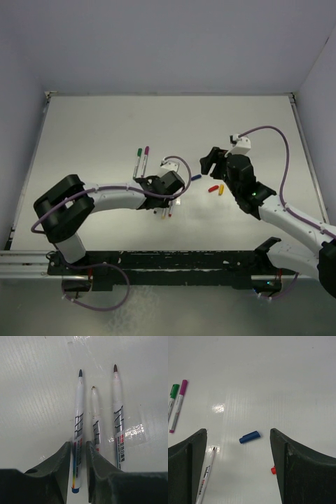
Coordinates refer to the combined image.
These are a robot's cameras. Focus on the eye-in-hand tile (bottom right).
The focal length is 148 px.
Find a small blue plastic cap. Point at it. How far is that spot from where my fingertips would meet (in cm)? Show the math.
Where the fingertips would meet: pixel (238, 431), depth ≈ 15.0 cm
Small blue plastic cap: pixel (249, 437), depth ≈ 28.0 cm
Forward = object depth - fingertip depth = 28.0 - 15.0 = 13.0 cm
Right of the fingertips ≈ 2.1 cm
Down from the fingertips ≈ 2.4 cm
Straight-line distance = √(forward² + right² + down²) = √(13.0² + 2.1² + 2.4²) = 13.4 cm
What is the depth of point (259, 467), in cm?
26.7
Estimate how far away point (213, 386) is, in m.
0.35
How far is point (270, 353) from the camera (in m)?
0.32
